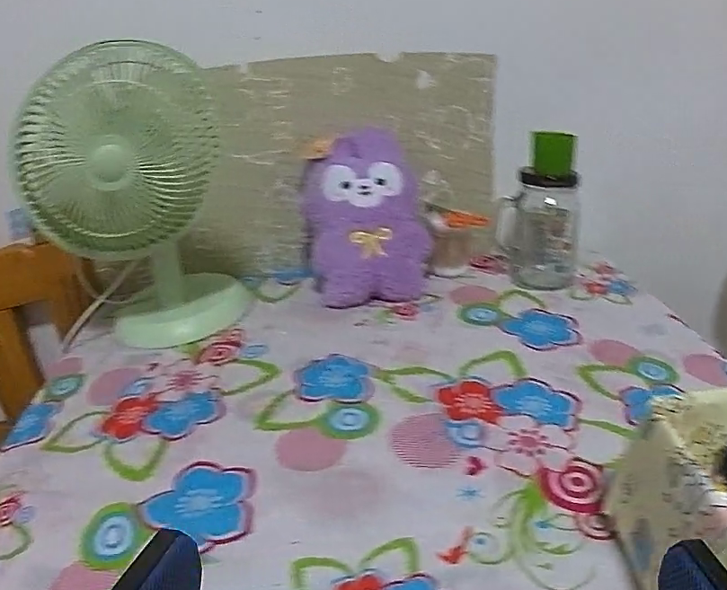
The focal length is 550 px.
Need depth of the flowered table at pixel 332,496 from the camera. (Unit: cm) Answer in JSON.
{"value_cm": 35.4}
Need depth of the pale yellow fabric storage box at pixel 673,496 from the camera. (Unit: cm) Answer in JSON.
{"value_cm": 21.9}
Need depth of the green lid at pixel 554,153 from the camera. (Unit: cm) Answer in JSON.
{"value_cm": 59.2}
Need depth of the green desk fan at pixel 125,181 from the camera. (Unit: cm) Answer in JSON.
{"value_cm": 46.6}
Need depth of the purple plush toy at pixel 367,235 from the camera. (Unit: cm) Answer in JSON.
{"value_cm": 61.6}
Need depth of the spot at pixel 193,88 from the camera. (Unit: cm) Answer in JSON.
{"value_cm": 46.5}
